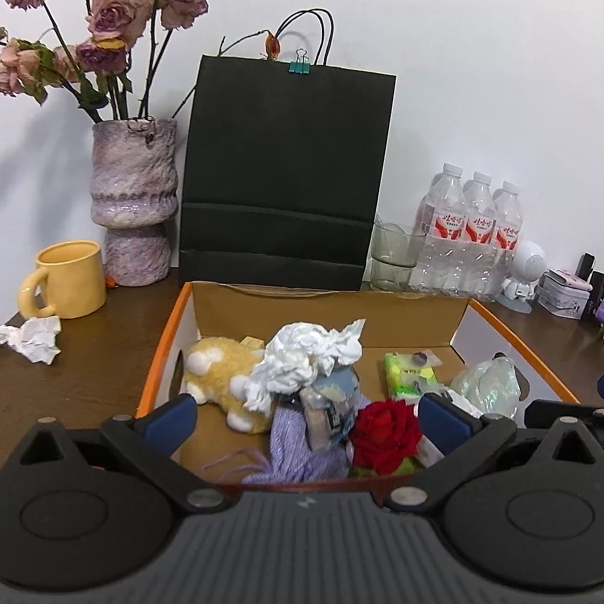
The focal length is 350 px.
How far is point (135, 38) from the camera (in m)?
0.26
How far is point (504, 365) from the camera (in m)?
0.27
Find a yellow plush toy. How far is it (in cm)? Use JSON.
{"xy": [220, 365], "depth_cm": 26.1}
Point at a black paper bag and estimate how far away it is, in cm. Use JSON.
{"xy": [285, 153], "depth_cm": 40.3}
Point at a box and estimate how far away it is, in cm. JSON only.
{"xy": [463, 333], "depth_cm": 40.1}
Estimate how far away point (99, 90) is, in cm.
34.2
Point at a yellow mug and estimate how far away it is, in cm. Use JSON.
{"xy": [70, 279], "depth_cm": 34.8}
